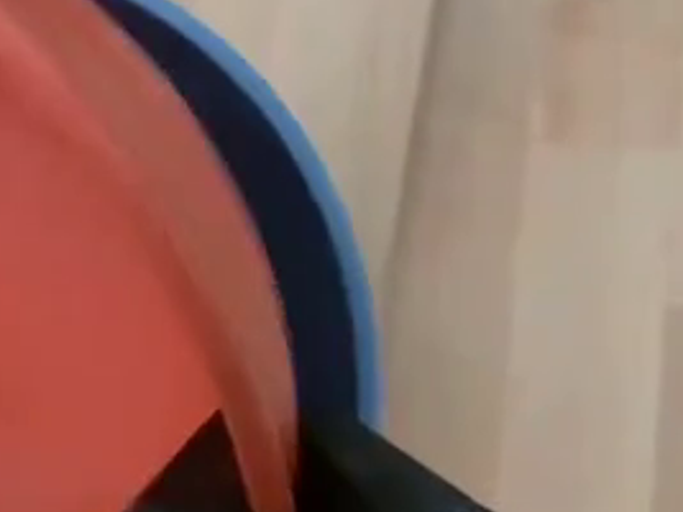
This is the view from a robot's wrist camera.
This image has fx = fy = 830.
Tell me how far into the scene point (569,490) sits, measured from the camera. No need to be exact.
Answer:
26 cm.
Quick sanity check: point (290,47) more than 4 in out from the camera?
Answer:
Yes.
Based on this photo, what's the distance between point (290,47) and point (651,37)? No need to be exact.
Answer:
12 cm.
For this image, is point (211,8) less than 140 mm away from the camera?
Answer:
No.
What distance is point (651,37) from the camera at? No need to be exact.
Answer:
29 cm.
